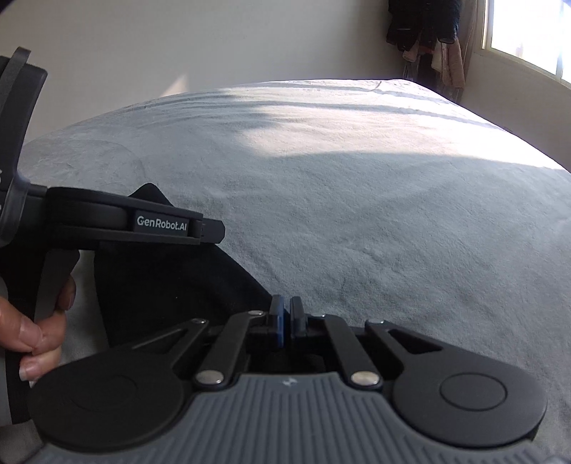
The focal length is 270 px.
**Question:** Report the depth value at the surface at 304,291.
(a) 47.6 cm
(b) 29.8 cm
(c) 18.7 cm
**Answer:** (c)

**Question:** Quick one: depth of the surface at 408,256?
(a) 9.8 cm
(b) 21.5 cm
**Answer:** (b)

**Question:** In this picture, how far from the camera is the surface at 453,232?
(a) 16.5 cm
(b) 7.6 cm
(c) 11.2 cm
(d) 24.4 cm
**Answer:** (d)

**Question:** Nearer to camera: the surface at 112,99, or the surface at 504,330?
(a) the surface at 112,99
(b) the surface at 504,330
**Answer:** (b)

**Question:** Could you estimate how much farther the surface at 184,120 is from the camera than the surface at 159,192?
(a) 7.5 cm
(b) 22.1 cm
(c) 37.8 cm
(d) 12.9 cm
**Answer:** (b)

